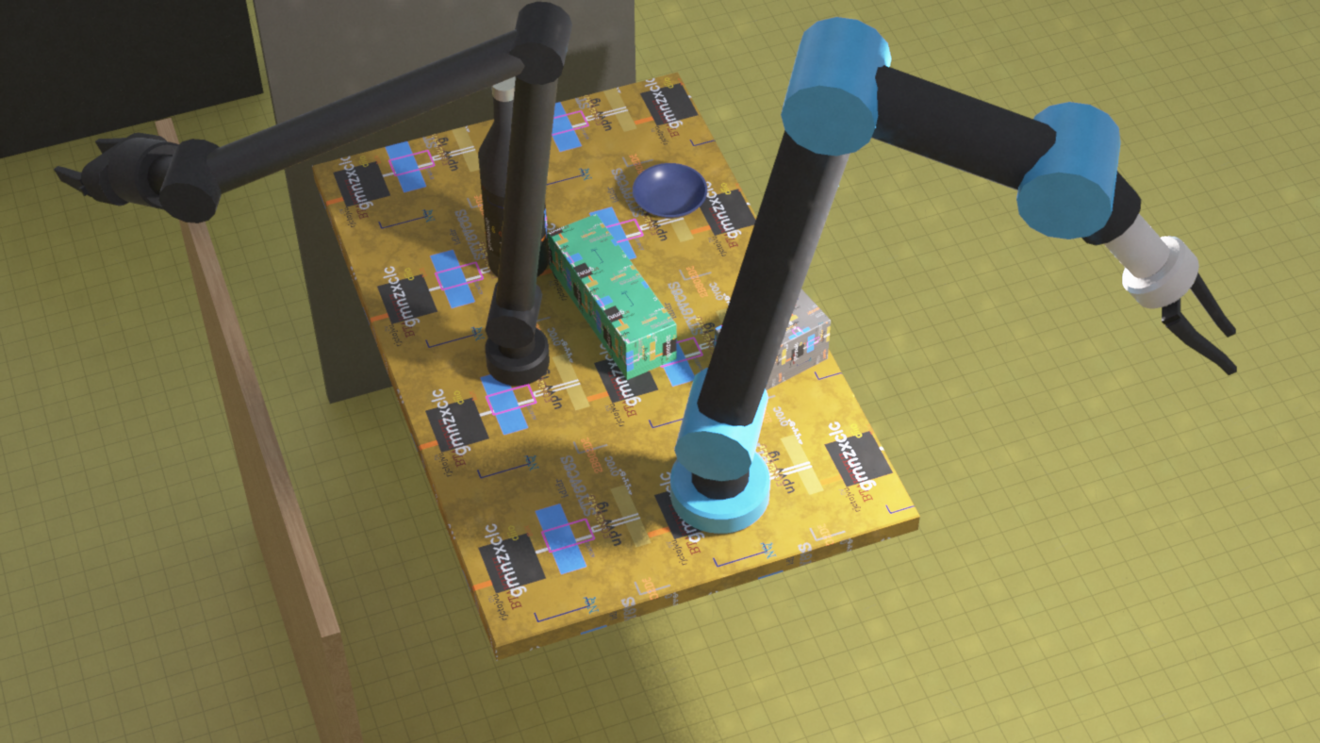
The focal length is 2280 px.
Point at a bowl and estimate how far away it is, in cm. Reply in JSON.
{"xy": [669, 190], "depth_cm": 291.0}
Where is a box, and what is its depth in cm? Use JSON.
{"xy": [612, 296], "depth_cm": 271.3}
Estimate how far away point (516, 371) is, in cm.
268.5
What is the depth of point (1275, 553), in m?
3.43
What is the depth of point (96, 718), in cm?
325.8
